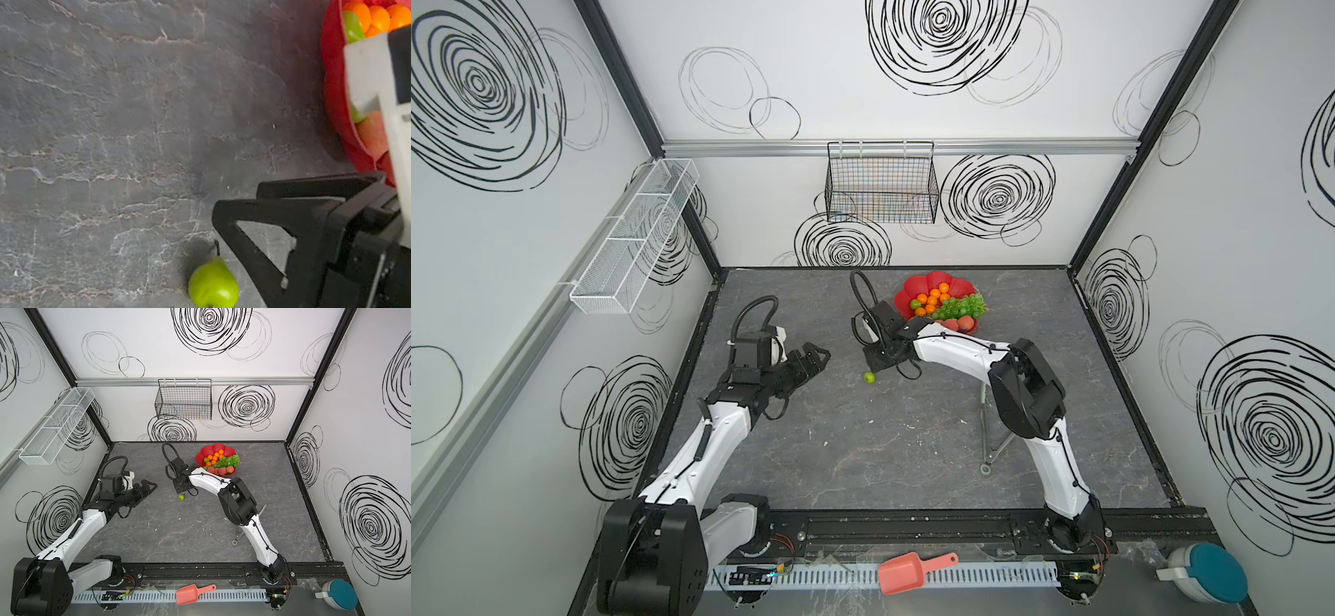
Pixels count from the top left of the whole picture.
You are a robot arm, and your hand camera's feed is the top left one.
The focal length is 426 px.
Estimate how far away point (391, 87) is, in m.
0.188
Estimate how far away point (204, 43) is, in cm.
29.7
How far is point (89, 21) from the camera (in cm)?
23.4
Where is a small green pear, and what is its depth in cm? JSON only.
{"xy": [213, 288], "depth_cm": 26.2}
